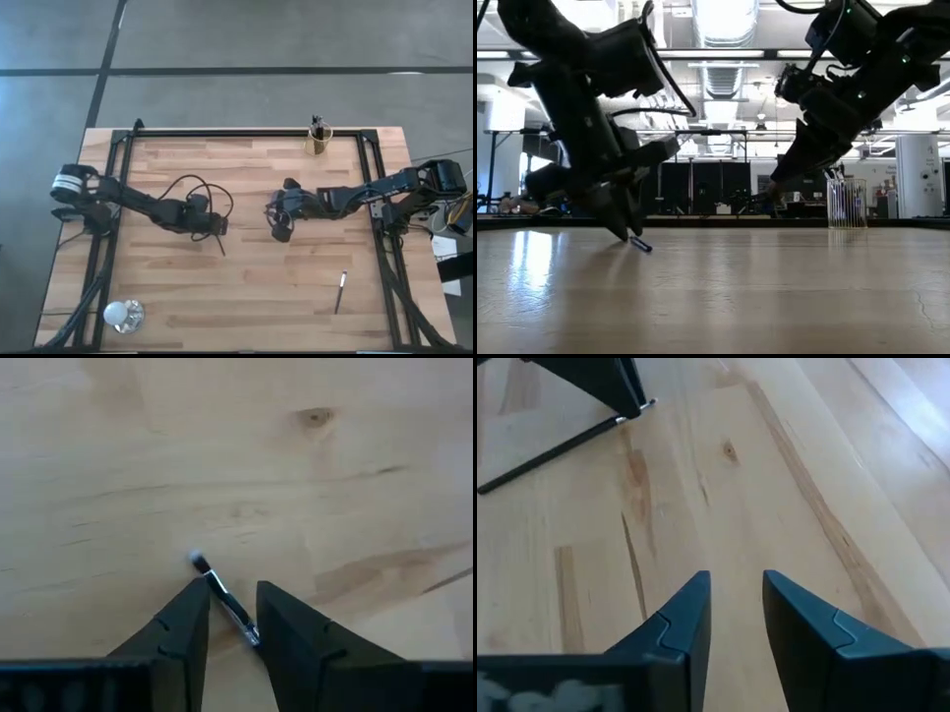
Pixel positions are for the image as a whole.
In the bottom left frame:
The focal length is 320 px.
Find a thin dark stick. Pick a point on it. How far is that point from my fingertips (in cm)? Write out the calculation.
Where the fingertips would meet: at (234, 593), depth ≈ 11.0 cm
Thin dark stick: at (222, 594), depth ≈ 11.1 cm
Ahead = object depth - fingertip depth = 11.1 - 11.0 = 0.1 cm
Right of the fingertips ≈ -0.4 cm
Down from the fingertips ≈ 0.1 cm
Total distance = sqrt(ahead^2 + right^2 + down^2) = sqrt(0.1^2 + (-0.4)^2 + 0.1^2) = 0.4 cm
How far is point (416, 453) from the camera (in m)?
0.138
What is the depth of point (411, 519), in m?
0.135
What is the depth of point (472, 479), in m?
0.146
